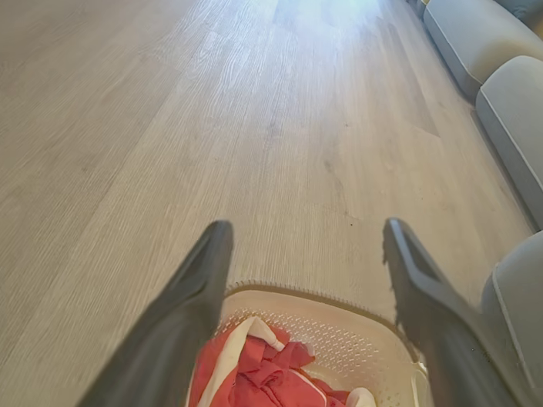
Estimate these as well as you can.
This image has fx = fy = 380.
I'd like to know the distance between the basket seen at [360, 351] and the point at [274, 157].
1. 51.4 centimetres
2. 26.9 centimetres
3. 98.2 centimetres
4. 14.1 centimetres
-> 1
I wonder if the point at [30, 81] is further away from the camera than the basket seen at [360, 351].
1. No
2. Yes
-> 2
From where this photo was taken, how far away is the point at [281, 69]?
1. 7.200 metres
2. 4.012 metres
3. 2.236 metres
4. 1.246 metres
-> 4
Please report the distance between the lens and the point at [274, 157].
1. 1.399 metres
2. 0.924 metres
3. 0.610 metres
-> 2
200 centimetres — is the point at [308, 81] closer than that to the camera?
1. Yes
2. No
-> 1
